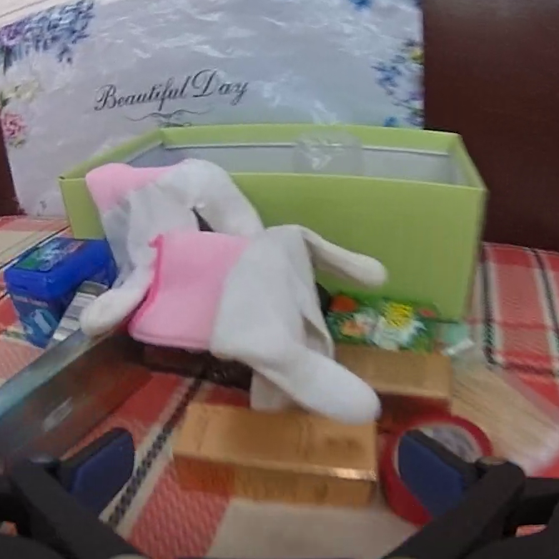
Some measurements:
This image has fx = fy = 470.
### To get the green box near [413, 210] over to the brown box near [295, 456], would it have to go right or left in the image?
left

### Given the brown box near [295, 456], is the green box near [413, 210] down or up from it in the picture?
up

### Is the brown box near [295, 456] too wide to fit in a gripper that opens to 81mm?
no

